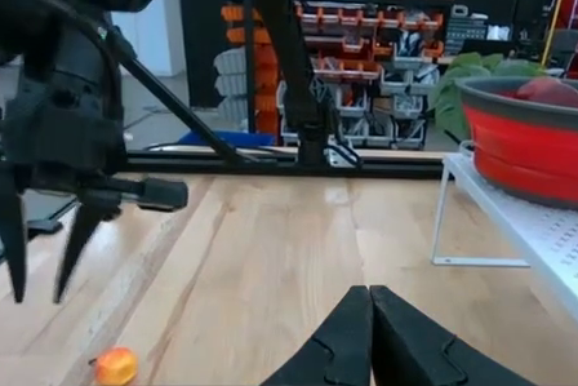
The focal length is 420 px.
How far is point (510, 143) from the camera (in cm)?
31.7
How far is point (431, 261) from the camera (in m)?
0.518
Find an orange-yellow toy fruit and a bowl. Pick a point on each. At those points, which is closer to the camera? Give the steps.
Orange-yellow toy fruit: at (115, 363), depth ≈ 32.2 cm
Bowl: at (572, 158), depth ≈ 29.2 cm
Compare the depths: 29.2 < 32.2
Closer: bowl
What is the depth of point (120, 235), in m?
0.547
